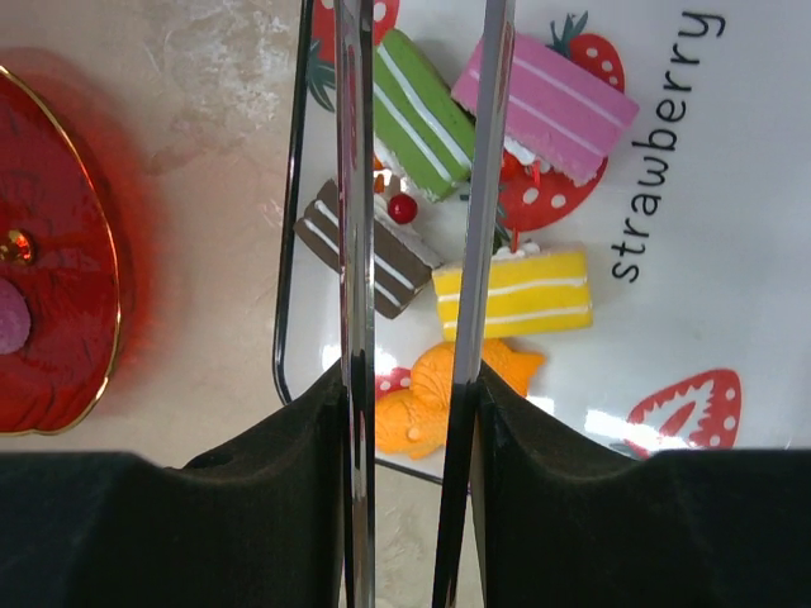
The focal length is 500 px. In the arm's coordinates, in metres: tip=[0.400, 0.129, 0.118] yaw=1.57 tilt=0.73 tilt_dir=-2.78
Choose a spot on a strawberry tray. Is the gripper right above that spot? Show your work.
Strawberry tray: at (691, 222)
Spot straight below the gripper: (461, 312)
Gap right in the image ≈ 0.092 m
Gap up in the image ≈ 0.039 m
Image right, in the arm's axes = (cos(yaw), sin(yaw)) = (cos(1.57), sin(1.57)) = (0.001, 1.000)
Image up, in the arm's axes = (-sin(yaw), cos(yaw)) = (-1.000, 0.001)
Move = gap right * image right + gap up * image up = 0.092 * (0.001, 1.000) + 0.039 * (-1.000, 0.001) = (-0.039, 0.092) m
Target = tip + move = (0.400, 0.129) + (-0.039, 0.092) = (0.361, 0.221) m
Length of the move = sqrt((-0.039)^2 + 0.092^2) = 0.100 m
Lined up (within 0.02 m)? 0.100 >= 0.02, so no
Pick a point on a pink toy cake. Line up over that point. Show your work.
Pink toy cake: at (567, 119)
Spot straight below the gripper: (461, 312)
Gap right in the image ≈ 0.040 m
Gap up in the image ≈ 0.078 m
Image right, in the arm's axes = (cos(yaw), sin(yaw)) = (cos(1.57), sin(1.57)) = (0.001, 1.000)
Image up, in the arm's axes = (-sin(yaw), cos(yaw)) = (-1.000, 0.001)
Move = gap right * image right + gap up * image up = 0.040 * (0.001, 1.000) + 0.078 * (-1.000, 0.001) = (-0.078, 0.040) m
Target = tip + move = (0.400, 0.129) + (-0.078, 0.040) = (0.322, 0.169) m
Length of the move = sqrt((-0.078)^2 + 0.040^2) = 0.088 m
Lined up before moving (within 0.02 m)? 0.088 >= 0.02, so no
